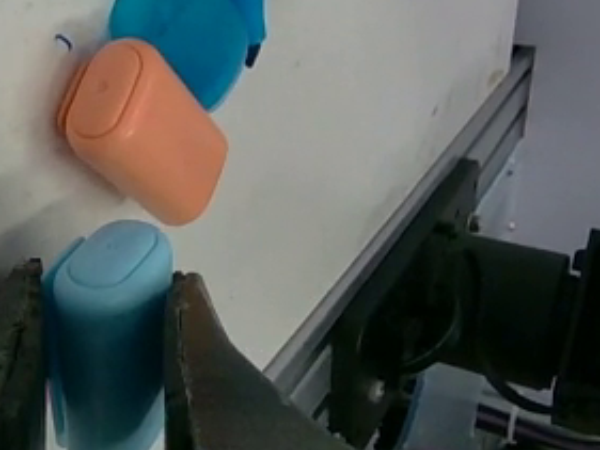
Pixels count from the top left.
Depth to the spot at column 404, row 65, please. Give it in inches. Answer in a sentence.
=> Relative to the camera, the spot at column 404, row 65 sits at a depth of 13.8 inches.
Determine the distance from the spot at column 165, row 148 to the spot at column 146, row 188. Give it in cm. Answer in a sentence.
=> The real-world distance between the spot at column 165, row 148 and the spot at column 146, row 188 is approximately 0.9 centimetres.
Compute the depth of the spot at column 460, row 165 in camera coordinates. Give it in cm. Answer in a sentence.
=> The spot at column 460, row 165 has a depth from the camera of 46.8 centimetres.
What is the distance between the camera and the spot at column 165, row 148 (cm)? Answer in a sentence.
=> In this image, the depth of the spot at column 165, row 148 is roughly 15.0 centimetres.
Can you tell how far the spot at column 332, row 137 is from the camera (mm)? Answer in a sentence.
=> The distance from the camera to the spot at column 332, row 137 is 286 millimetres.
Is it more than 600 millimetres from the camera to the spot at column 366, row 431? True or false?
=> False.
